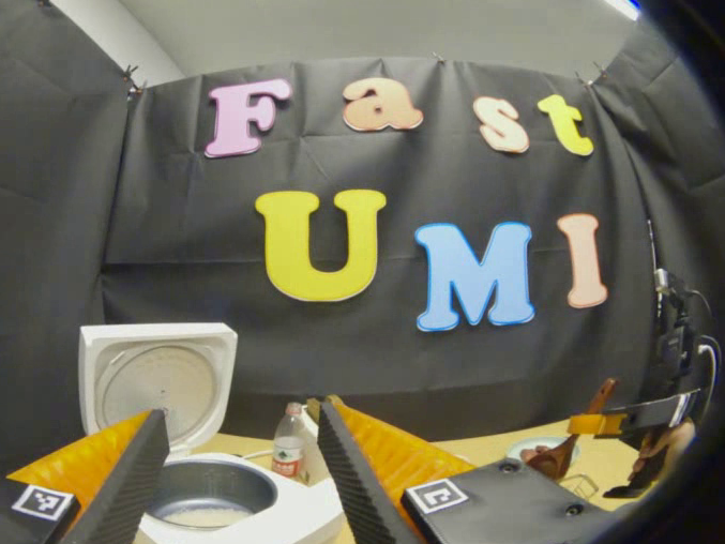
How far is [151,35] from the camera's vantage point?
1821mm

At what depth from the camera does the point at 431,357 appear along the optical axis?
905mm

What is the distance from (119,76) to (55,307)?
1.10m

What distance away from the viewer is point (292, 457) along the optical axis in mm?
624

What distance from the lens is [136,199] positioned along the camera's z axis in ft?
3.06

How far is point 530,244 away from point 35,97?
1.51m

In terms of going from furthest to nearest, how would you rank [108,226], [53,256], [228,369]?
1. [108,226]
2. [53,256]
3. [228,369]

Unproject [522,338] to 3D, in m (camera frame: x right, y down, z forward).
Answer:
(0.482, 0.212, 0.909)

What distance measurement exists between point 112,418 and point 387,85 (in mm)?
1269

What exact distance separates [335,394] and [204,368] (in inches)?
18.77

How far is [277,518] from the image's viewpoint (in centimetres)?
27.9

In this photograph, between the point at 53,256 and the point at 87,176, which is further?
the point at 87,176

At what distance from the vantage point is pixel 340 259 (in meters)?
0.93

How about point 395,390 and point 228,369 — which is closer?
point 228,369

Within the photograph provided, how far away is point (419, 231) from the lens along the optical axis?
945 mm

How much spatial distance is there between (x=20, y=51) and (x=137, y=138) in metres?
0.62

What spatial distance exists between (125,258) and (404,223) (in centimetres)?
86.6

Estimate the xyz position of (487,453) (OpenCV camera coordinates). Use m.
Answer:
(0.391, 0.533, 0.767)

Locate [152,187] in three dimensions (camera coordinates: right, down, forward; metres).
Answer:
(-0.678, -0.326, 0.943)

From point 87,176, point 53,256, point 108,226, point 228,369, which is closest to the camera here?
point 228,369

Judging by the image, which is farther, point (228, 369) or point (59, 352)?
point (59, 352)

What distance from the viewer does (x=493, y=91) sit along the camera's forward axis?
1.03m

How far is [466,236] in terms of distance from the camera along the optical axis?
3.106ft
